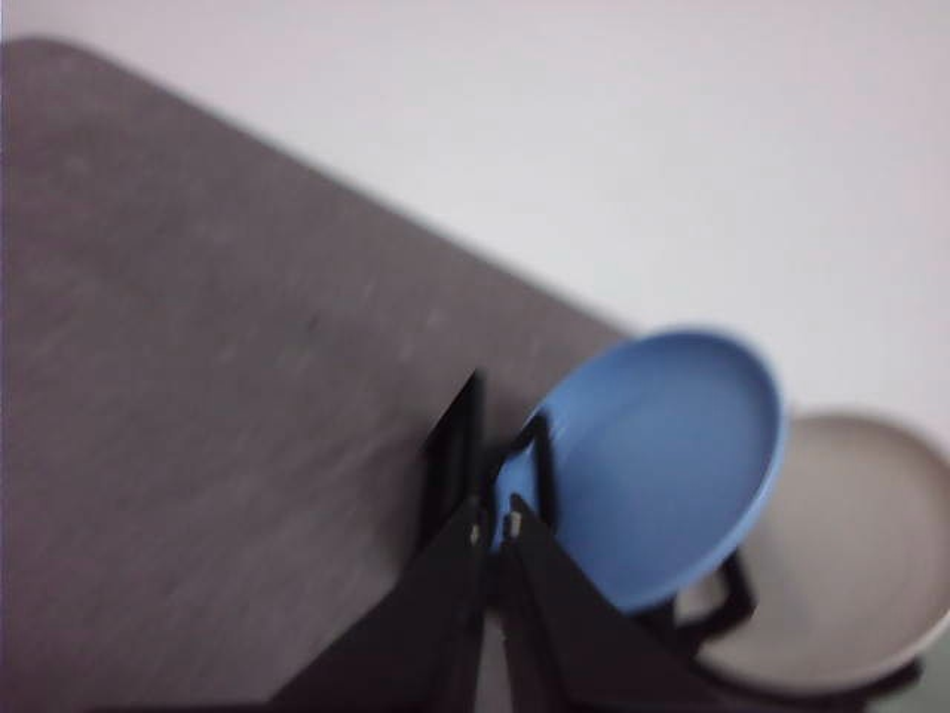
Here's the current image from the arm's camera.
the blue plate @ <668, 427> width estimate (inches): 6.0
